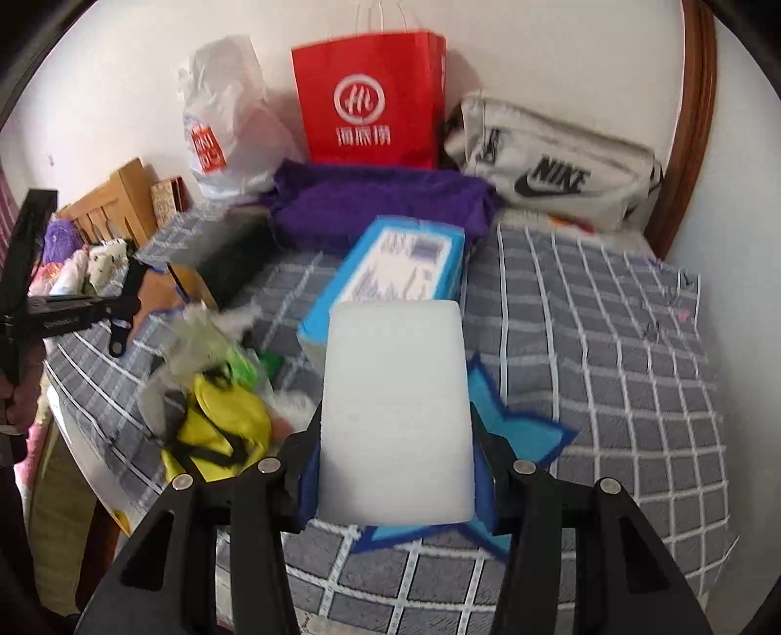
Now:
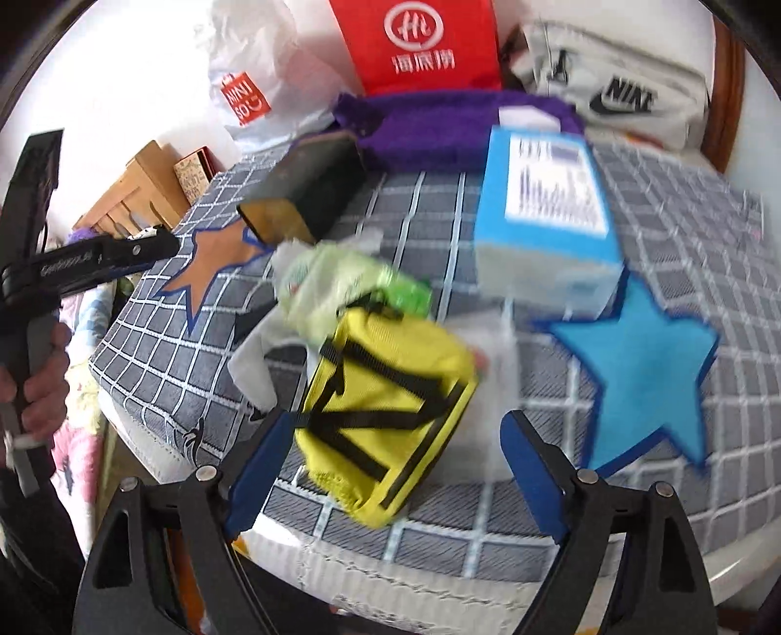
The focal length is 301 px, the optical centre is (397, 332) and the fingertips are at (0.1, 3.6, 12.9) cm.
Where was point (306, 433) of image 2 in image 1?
[168, 454]
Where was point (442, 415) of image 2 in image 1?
[242, 462]
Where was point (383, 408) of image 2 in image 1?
[214, 449]
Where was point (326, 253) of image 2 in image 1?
[199, 328]
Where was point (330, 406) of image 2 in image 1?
[185, 440]
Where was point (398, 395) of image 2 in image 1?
[223, 442]
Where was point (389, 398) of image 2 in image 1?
[218, 443]
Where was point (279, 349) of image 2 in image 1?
[172, 391]
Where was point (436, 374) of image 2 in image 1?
[237, 434]
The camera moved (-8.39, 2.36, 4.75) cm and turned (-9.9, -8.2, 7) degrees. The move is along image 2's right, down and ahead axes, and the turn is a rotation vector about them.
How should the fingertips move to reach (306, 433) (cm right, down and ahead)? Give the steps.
Same point in image 1: (168, 454)
Lens distortion: too large to triangulate
Depth ~ 14.9 cm
Right of the camera ~ -4.8 cm
Down from the camera ~ 5.4 cm
From the fingertips = (right, down, depth) - fingertips = (-4.8, 5.4, 14.9) - (0.1, 3.6, 12.9) = (-4.9, 1.8, 2.0) cm
Between the fingers? no
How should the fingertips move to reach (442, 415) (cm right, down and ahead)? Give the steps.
Same point in image 1: (242, 462)
Lens distortion: too large to triangulate
Depth ~ 13.3 cm
Right of the camera ~ 2.1 cm
Down from the camera ~ 3.8 cm
From the fingertips = (right, down, depth) - fingertips = (2.1, 3.8, 13.3) - (0.1, 3.6, 12.9) = (2.0, 0.2, 0.4) cm
Between the fingers? yes
